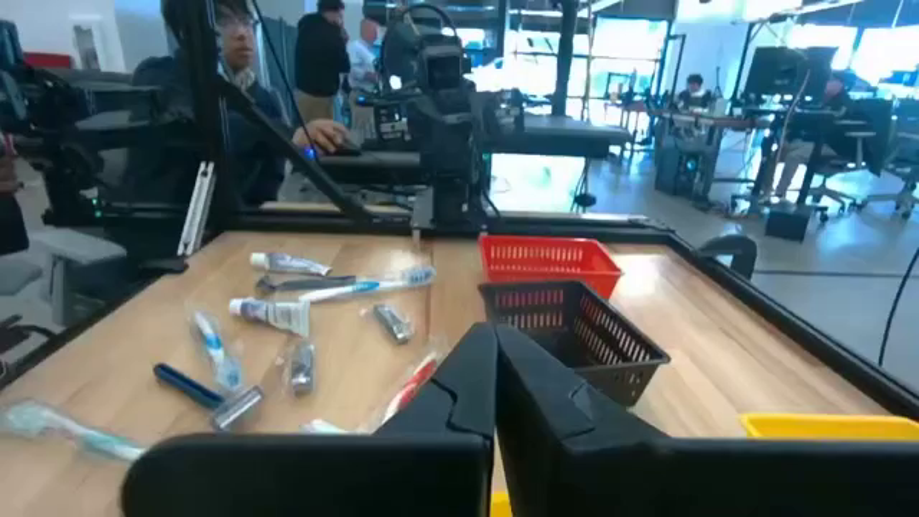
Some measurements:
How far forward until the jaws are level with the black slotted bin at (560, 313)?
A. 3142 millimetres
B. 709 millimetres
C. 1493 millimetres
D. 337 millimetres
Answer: D
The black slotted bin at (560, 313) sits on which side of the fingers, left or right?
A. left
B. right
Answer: B
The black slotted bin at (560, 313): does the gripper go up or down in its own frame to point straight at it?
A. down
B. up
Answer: A
